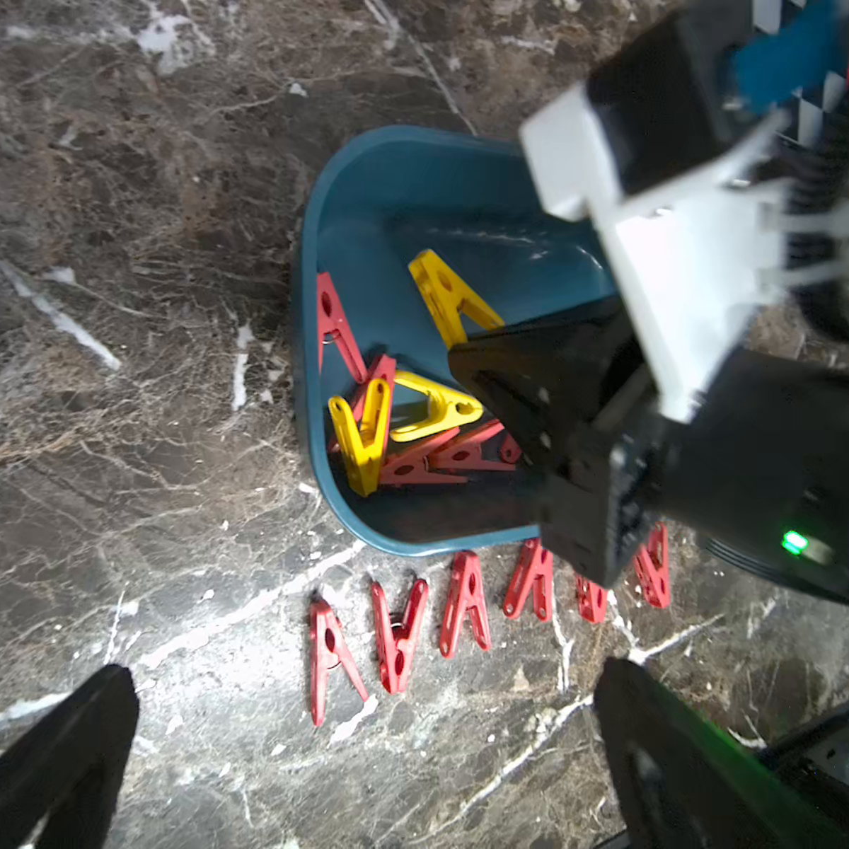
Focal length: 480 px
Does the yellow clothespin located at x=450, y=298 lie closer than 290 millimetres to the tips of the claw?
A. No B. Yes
B
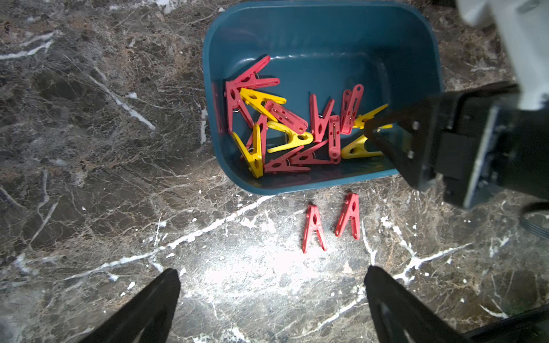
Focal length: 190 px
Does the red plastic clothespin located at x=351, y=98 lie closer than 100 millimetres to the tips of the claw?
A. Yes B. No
B
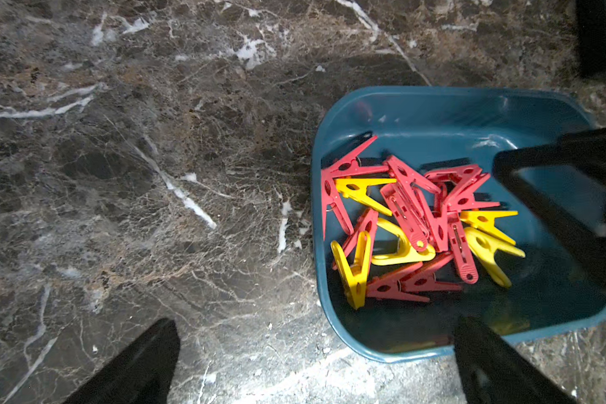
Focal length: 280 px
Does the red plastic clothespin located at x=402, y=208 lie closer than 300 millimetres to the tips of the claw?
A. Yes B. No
A
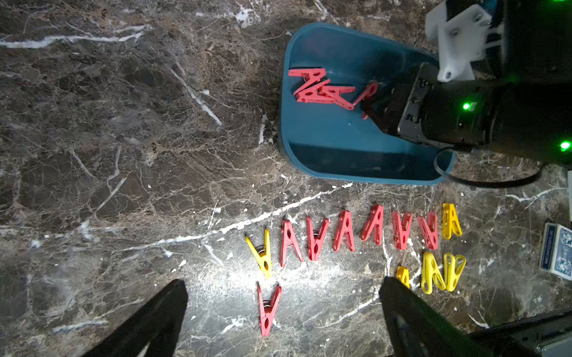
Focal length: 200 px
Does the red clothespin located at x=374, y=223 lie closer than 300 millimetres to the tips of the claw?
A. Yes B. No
A
